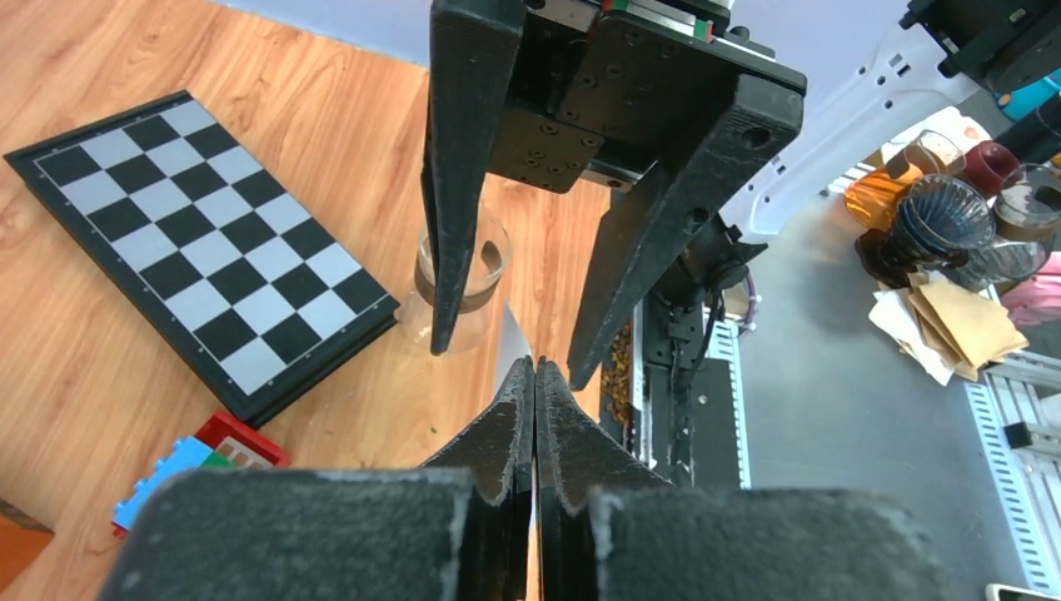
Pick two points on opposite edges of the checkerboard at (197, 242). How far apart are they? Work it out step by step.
Real size ≈ 16.2 cm
Edges: (132, 301), (271, 176)
Apparent size = sqrt((271 - 132)^2 + (301 - 176)^2) = 187 px
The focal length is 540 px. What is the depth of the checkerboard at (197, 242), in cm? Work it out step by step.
Distance = focal length * real size / apparent size = 540 * 16.2 / 187 = 46.8 cm
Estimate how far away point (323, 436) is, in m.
0.456
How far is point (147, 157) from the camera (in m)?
0.489
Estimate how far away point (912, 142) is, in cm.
72.6
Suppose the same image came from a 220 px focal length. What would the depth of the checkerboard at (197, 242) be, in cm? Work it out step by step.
Distance = focal length * real size / apparent size = 220 * 16.2 / 187 = 19.1 cm
